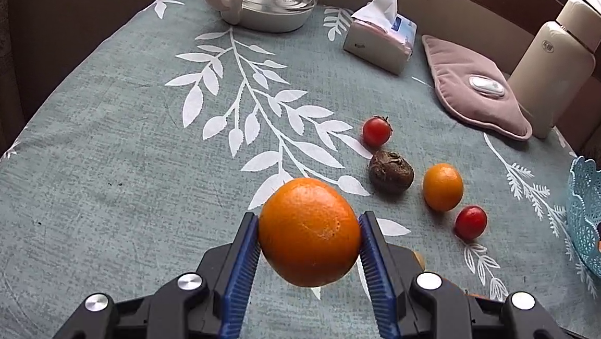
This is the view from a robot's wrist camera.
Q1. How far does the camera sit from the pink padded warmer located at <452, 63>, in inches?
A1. approximately 18.4 inches

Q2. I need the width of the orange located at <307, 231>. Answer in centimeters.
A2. approximately 3.6 centimeters

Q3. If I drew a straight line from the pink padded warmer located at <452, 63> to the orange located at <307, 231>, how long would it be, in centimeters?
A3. approximately 45.5 centimeters

